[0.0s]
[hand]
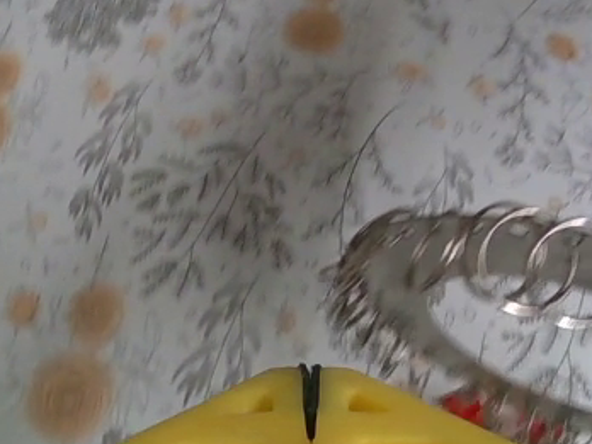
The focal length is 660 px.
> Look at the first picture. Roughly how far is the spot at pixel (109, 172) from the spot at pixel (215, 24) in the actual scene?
Approx. 0.124m.
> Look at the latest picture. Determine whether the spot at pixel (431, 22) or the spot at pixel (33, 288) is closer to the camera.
The spot at pixel (33, 288).
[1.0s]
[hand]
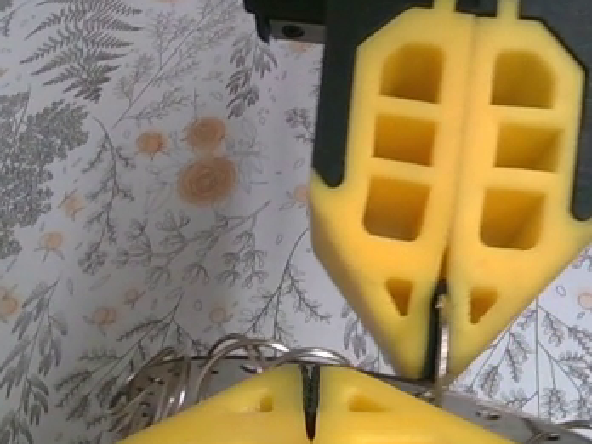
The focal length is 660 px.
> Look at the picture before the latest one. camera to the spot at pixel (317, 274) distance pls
Approx. 0.357m.
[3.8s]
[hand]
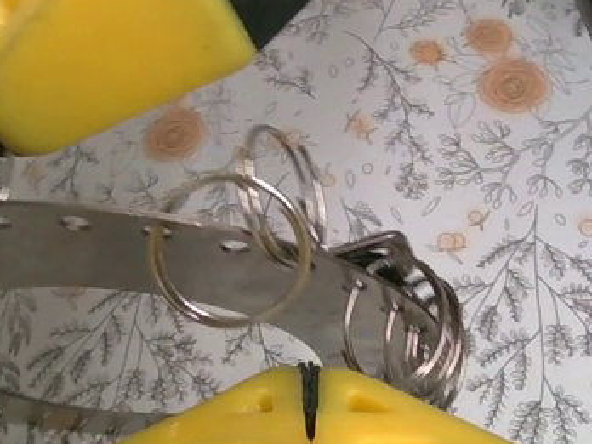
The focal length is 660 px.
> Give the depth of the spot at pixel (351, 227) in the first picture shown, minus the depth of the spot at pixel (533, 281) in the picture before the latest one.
0.258m.
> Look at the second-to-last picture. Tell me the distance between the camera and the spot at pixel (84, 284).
Approx. 0.404m.
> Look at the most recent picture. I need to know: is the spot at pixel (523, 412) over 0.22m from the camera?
Yes.
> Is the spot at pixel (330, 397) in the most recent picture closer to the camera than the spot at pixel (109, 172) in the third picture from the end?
Yes.
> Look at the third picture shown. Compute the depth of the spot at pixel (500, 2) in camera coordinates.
Approx. 0.407m.
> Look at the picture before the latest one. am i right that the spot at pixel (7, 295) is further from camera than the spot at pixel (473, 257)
Yes.
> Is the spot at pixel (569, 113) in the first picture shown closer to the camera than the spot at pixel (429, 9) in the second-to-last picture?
No.
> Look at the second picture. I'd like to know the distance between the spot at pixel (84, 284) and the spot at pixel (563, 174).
Approx. 0.344m.
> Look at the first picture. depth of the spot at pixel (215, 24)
Approx. 0.427m.
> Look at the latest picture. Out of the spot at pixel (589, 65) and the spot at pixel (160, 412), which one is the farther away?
The spot at pixel (589, 65).
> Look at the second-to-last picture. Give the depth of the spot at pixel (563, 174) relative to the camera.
Approx. 0.110m.
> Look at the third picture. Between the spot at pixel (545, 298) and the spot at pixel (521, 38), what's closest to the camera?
The spot at pixel (545, 298).
